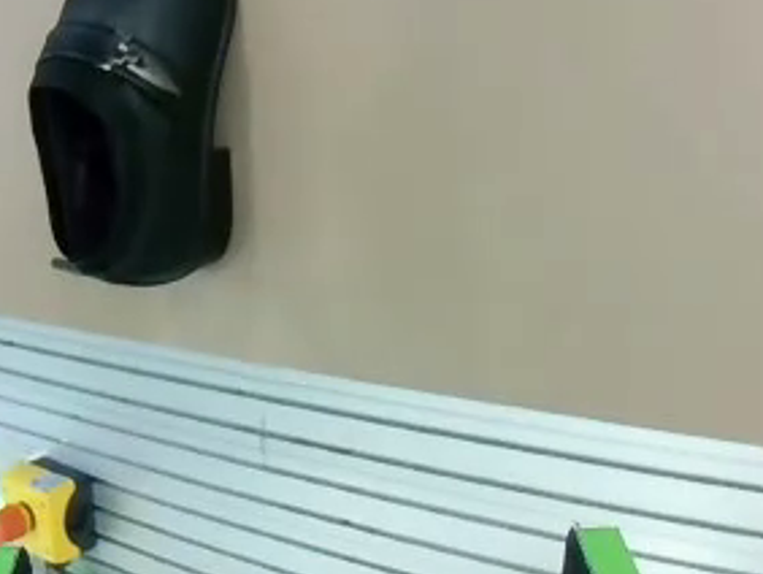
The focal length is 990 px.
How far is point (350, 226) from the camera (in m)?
0.524
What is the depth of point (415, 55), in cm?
48.0
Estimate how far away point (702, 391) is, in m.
0.423
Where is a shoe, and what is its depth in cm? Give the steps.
Pixel: (131, 69)
Edges: (48, 45), (226, 50)
Apparent size = √((226 − 48)² + (50 − 45)²) = 178 px
True size ≈ 9.7 cm
Depth = focal length × true size ÷ apparent size = 990 × 9.7 ÷ 178 = 53.9 cm
